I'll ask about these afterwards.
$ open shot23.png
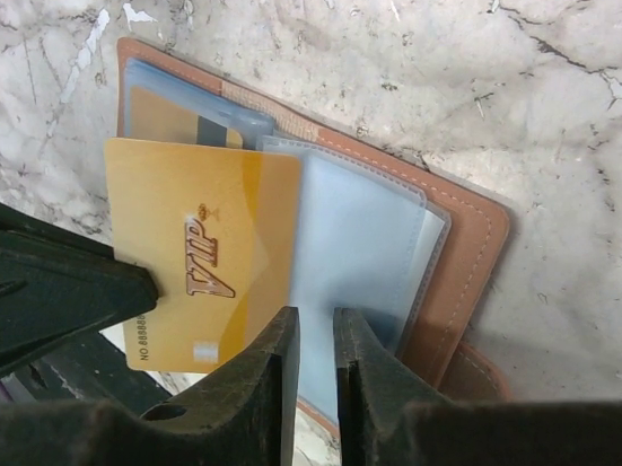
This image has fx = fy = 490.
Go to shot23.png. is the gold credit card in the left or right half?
left
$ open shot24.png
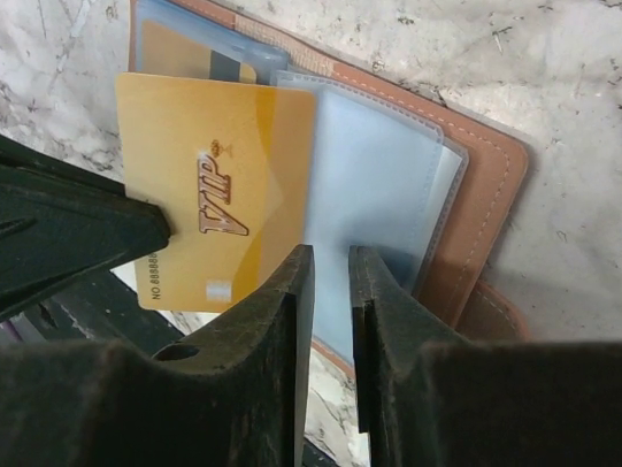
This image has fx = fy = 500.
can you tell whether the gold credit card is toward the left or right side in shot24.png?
left
